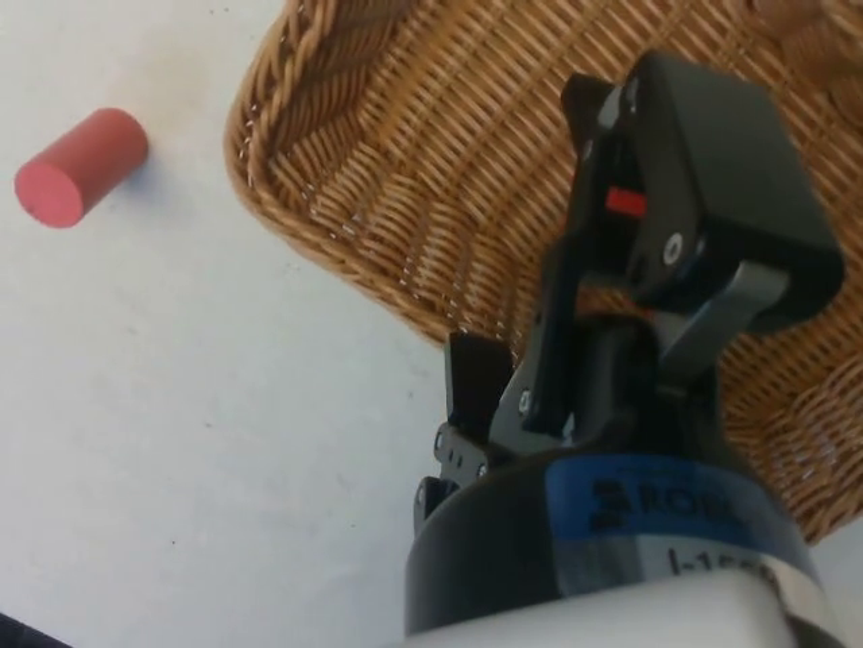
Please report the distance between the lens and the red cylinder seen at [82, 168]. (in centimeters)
32.5 centimeters
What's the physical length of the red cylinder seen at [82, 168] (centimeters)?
6.3 centimeters
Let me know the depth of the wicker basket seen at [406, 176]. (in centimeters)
34.4 centimeters
